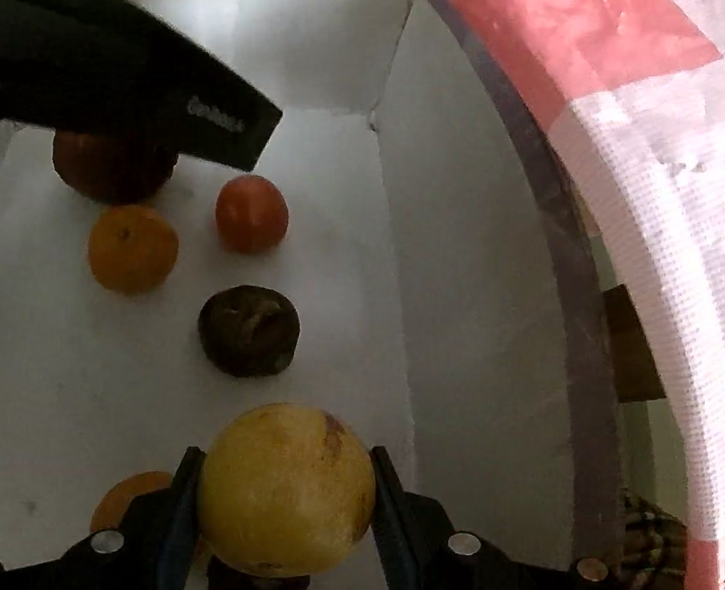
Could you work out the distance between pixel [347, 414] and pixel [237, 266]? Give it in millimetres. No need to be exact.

87

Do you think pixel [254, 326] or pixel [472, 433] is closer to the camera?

pixel [472, 433]

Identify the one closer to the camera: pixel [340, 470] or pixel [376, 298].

pixel [340, 470]

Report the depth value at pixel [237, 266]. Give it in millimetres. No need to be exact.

207

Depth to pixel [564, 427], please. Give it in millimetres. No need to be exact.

108

